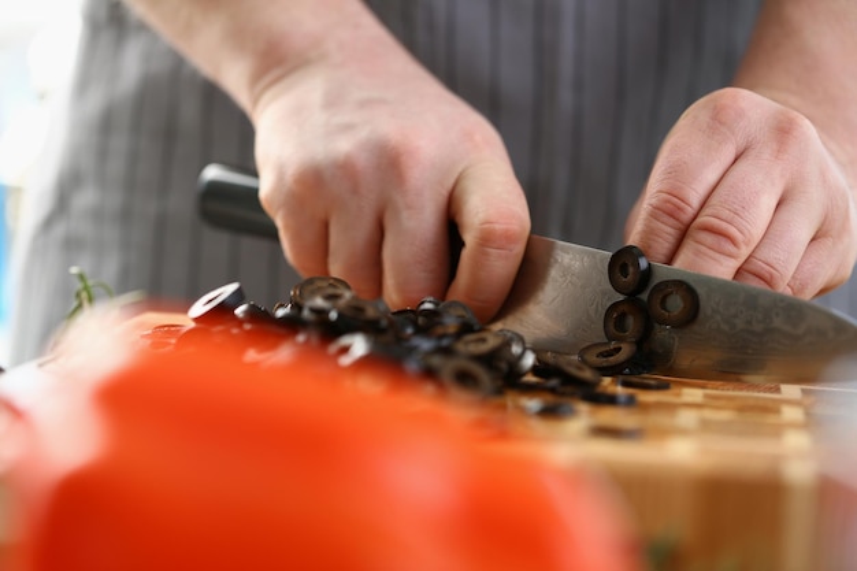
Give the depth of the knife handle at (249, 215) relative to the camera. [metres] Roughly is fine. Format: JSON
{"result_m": 0.59}

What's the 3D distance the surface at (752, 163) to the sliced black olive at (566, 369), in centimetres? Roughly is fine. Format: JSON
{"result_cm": 13}

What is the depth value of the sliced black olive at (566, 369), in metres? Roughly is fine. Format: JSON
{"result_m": 0.40}

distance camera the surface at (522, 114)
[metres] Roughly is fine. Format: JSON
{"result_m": 0.65}

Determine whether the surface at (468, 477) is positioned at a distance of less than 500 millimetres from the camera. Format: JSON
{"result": true}

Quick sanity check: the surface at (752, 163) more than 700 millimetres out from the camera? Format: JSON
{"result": false}

